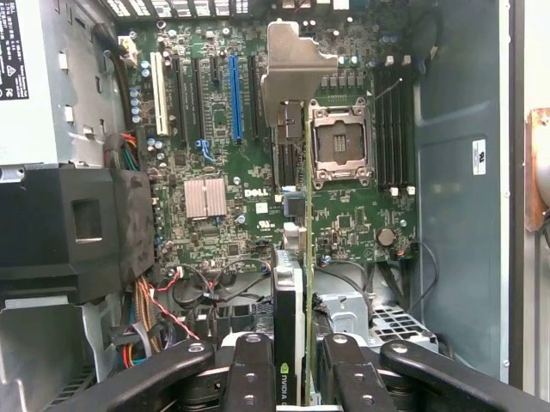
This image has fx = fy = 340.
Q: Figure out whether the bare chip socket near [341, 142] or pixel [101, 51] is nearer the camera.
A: Pixel [101, 51] is in front.
